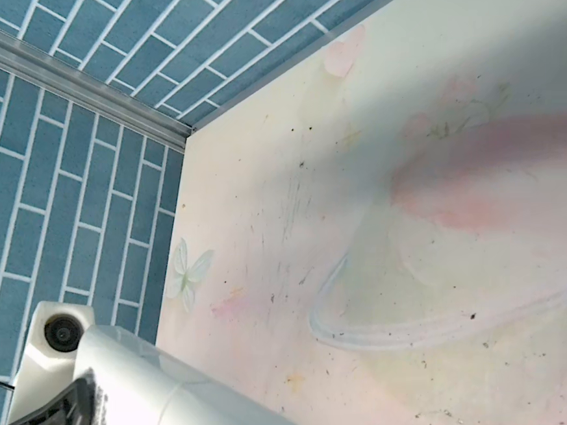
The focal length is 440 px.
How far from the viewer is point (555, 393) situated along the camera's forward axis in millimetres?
256

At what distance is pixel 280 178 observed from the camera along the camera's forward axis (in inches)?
19.64

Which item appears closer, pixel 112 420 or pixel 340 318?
pixel 112 420

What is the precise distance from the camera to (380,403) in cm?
32.7

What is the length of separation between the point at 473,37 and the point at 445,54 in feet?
0.070

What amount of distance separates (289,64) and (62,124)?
340 mm

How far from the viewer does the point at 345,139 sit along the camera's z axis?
0.442 metres

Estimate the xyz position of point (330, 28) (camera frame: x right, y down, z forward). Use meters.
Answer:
(0.050, -0.192, 0.545)

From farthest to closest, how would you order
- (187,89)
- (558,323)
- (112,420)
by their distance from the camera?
1. (187,89)
2. (558,323)
3. (112,420)

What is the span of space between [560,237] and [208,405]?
265 mm

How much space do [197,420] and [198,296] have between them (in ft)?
1.575

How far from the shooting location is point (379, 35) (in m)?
0.452

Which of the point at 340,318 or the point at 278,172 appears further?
the point at 278,172

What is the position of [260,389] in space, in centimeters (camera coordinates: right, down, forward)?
(-2.3, 16.7, 42.2)

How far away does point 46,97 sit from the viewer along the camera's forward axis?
0.625m

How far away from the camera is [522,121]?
12.84 inches

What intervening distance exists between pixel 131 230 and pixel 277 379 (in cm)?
37.4

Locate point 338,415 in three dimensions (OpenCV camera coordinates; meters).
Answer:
(0.044, 0.156, 0.349)

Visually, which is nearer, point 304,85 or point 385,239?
point 385,239

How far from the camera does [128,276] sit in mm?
655

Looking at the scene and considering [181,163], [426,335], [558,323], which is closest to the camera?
[558,323]

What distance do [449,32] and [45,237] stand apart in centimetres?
52.5

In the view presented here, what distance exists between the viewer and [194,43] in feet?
1.907
